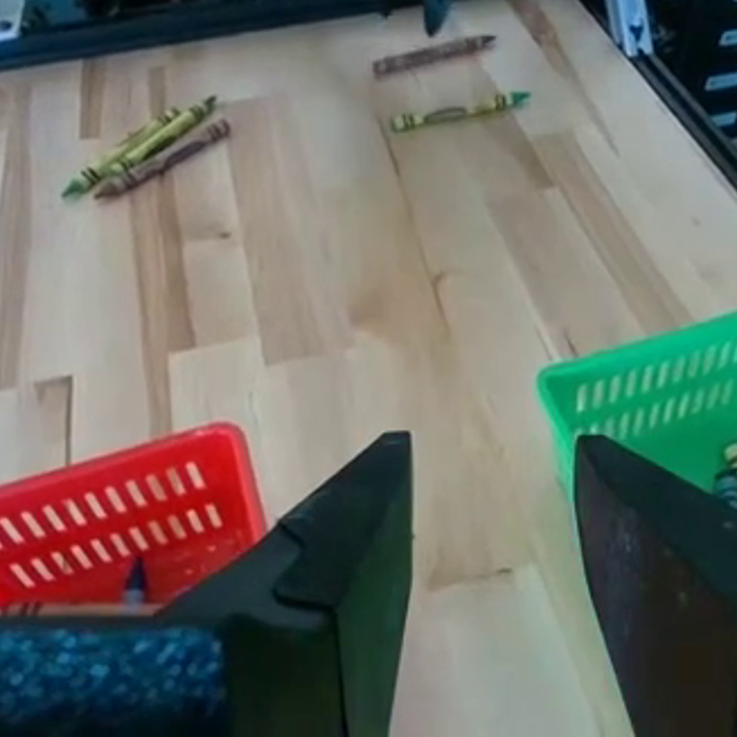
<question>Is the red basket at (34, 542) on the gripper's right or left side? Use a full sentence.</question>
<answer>Aligning the TCP with the red basket at (34, 542) requires a shift to the left.</answer>
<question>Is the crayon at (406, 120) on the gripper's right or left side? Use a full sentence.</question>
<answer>Aligning the TCP with the crayon at (406, 120) requires a shift to the left.</answer>
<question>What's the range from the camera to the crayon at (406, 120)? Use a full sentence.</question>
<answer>The distance between the lens and the crayon at (406, 120) is 45.0 centimeters.</answer>
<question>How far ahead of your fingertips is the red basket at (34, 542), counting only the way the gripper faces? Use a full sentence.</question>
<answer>The along-axis distance from the fingertips to the red basket at (34, 542) works out to 11.6 centimeters.</answer>
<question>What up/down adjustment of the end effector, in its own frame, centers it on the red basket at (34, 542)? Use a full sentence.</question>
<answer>The up/down move of the end effector in its own frame that lines it up with the red basket at (34, 542) is 9.7 centimeters down.</answer>
